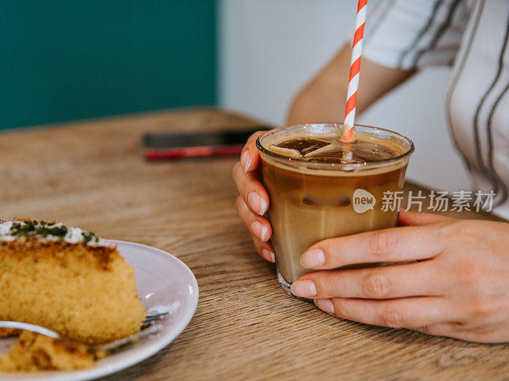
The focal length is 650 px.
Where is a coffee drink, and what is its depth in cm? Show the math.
Pixel: (328, 186)
Edge pixels: (272, 237), (399, 135)
Span in the image = sqrt((399 - 272)**2 + (237 - 135)**2) = 163 px
Physical span ~ 9.0 cm
Depth = focal length * physical span / span in the image = 650 * 9.0 / 163 = 35.9 cm
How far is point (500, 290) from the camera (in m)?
0.332
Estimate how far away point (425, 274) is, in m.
0.336
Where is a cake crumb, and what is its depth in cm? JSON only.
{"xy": [44, 355], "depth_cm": 31.0}
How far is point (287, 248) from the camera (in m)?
0.378
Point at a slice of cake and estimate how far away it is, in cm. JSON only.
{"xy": [37, 279], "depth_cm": 33.7}
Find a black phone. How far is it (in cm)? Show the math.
Pixel: (196, 143)
Edge pixels: (143, 148), (270, 128)
Span in the image = sqrt((270 - 143)**2 + (148 - 128)**2) = 129 px
Physical span ~ 13.2 cm
Depth = focal length * physical span / span in the image = 650 * 13.2 / 129 = 66.5 cm
